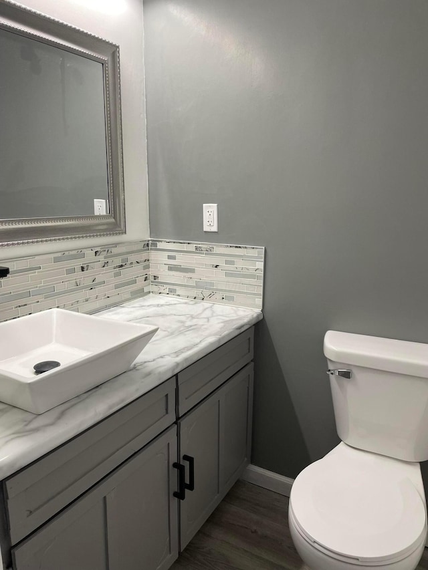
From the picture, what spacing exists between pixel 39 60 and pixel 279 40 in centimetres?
89

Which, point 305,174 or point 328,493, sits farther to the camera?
point 305,174

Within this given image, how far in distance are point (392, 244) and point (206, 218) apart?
2.61 ft

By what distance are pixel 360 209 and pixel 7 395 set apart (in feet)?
4.29

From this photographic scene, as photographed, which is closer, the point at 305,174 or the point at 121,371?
the point at 121,371

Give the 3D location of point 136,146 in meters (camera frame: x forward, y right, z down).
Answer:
(1.97, -0.36, -0.64)

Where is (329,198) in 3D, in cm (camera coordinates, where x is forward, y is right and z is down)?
(165, 45, -33)

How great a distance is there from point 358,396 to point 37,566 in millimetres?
1111

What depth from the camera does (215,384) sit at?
161 centimetres

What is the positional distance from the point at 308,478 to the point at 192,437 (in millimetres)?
407

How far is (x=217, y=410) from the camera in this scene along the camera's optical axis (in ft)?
5.41

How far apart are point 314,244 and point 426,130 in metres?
0.55

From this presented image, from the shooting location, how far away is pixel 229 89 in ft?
5.82

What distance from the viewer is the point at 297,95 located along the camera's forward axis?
1.64 meters

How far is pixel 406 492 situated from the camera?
4.31 ft

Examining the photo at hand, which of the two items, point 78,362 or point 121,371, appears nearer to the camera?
point 78,362

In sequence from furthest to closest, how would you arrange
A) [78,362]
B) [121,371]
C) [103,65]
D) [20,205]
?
[103,65] > [20,205] > [121,371] > [78,362]

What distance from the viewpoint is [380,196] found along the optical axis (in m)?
1.55

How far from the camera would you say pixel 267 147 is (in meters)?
1.73

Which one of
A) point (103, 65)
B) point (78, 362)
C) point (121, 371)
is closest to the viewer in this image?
point (78, 362)

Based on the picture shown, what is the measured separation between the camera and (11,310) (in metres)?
1.46

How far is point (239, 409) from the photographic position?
184 centimetres

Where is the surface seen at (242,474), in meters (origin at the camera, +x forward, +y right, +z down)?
(2.05, 0.14, 0.91)
